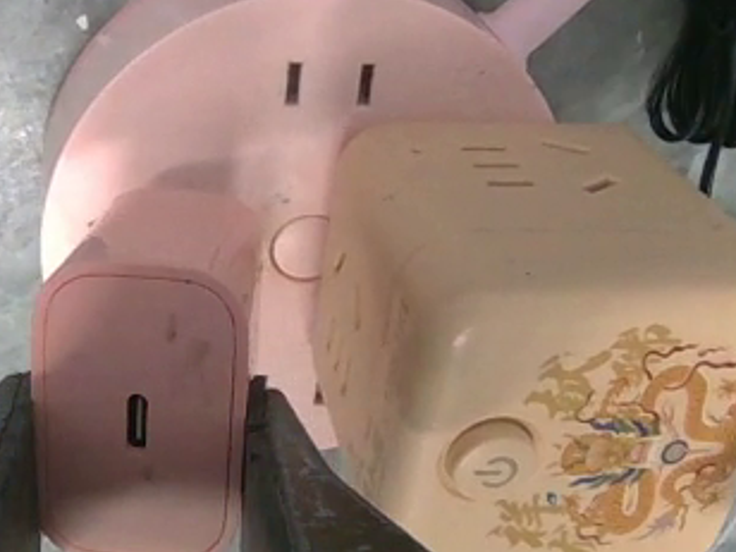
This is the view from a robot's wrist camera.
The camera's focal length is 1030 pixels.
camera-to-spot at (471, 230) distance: 150 mm
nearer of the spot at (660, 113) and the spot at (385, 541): The spot at (385, 541)
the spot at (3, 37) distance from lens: 189 mm
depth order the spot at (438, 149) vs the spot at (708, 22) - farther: The spot at (708, 22)
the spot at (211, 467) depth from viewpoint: 128 mm
